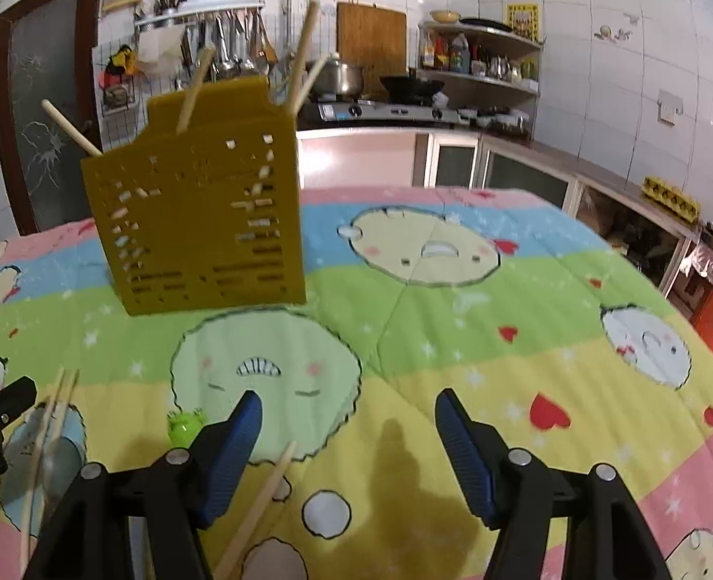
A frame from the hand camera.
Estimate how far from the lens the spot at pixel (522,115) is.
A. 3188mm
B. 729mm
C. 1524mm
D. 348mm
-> C.
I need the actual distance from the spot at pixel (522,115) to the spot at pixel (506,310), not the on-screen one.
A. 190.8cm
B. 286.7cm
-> A.
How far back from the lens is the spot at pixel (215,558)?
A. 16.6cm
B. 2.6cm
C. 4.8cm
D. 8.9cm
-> D.
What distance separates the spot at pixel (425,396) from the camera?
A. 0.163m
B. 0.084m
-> A.
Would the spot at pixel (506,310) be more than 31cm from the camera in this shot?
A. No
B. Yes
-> A.
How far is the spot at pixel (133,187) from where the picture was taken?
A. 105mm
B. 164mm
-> B.
